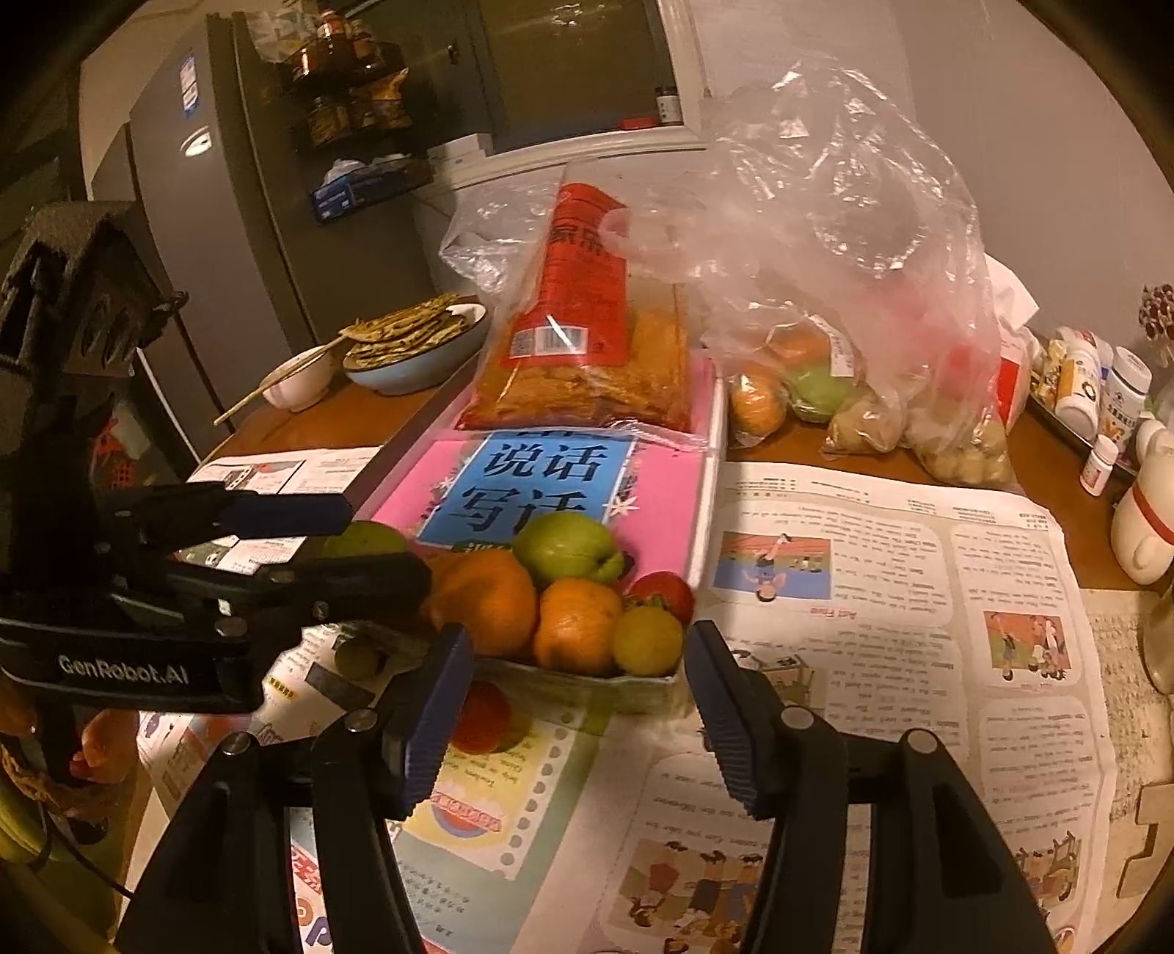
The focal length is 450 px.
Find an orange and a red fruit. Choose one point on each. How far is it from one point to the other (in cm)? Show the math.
Orange: pixel (577, 610), depth ≈ 16.2 cm
Red fruit: pixel (666, 591), depth ≈ 17.3 cm
Gap across the image ≈ 3.5 cm
Depth gap = 17.3 − 16.2 = 1.1 cm
Straight-line distance = √(gap across the image² + depth gap²) = √(3.5² + 1.1²) = 3.7 cm
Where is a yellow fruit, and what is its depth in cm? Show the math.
Pixel: (650, 637)
Opposite edges: (648, 606), (648, 676)
Apparent size = 676 − 606 = 70 px
Physical size ≈ 2.4 cm
Depth = focal length × physical size ÷ apparent size = 450 × 2.4 ÷ 70 = 15.4 cm
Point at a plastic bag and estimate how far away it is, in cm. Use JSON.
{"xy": [588, 346], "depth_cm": 28.7}
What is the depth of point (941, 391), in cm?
19.8
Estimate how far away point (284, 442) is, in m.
0.45
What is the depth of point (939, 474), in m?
0.23
